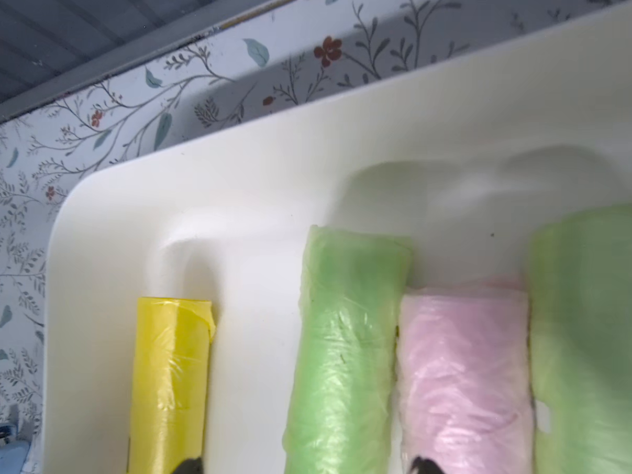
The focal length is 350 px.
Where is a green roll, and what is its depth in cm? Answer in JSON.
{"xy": [341, 385], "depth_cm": 14.9}
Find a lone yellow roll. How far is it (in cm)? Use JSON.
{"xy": [169, 378], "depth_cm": 21.1}
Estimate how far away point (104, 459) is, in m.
0.224
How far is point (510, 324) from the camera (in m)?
0.128
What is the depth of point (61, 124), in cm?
35.8
